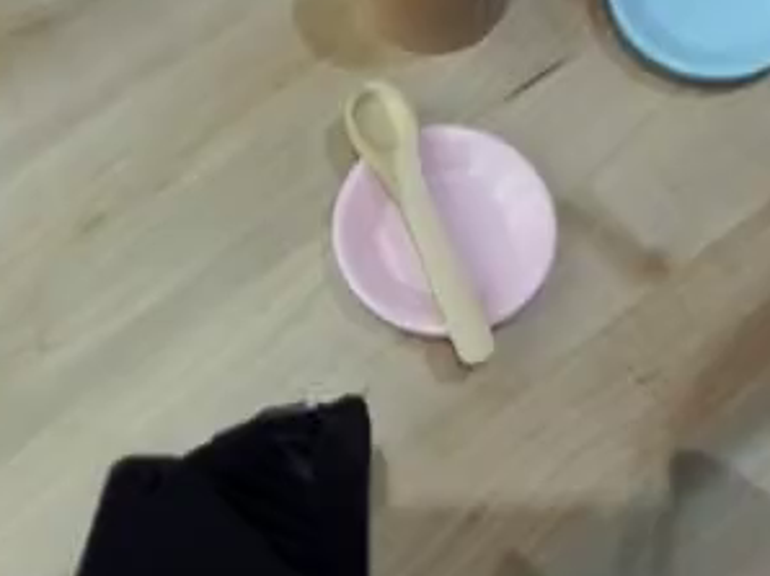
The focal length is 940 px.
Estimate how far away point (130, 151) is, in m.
0.358
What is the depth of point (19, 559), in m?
0.320
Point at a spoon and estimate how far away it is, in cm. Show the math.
Pixel: (383, 127)
Opposite edges: (363, 88), (493, 350)
Size in pixels = √((493 − 363)² + (350 − 88)²) = 292 px
Physical size ≈ 10.8 cm
Distance = focal length × physical size ÷ size in pixels = 940 × 10.8 ÷ 292 = 34.8 cm
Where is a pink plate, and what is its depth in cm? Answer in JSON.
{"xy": [492, 195], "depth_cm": 34.1}
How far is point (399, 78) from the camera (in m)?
0.362
